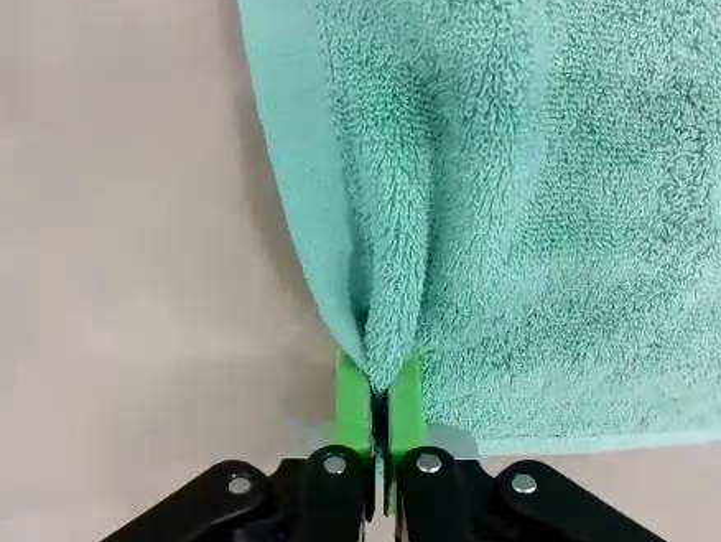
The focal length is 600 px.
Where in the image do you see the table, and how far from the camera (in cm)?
(25,162), 13.3 cm

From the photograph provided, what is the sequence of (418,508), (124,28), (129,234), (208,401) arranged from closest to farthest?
(418,508) < (124,28) < (129,234) < (208,401)

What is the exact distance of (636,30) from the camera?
111 millimetres

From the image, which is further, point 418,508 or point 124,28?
point 124,28

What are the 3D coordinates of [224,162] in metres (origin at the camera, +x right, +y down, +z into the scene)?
(-0.032, -0.025, 0.136)

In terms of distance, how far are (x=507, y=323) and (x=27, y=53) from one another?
0.134m

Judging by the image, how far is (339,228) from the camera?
0.128 m

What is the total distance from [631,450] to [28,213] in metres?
0.199

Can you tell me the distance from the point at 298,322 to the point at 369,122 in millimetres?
59

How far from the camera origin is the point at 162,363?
0.522ft

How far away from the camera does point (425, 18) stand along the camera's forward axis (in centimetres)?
11.0

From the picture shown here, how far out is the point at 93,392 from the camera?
0.163 meters

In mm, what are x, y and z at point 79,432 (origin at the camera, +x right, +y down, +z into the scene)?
(-88, 52, 169)

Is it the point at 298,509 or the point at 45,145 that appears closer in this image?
the point at 298,509

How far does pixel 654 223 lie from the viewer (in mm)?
130

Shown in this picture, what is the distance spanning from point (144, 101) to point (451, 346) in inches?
3.67

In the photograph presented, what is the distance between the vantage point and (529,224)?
0.129 m

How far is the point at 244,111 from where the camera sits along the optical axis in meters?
0.131
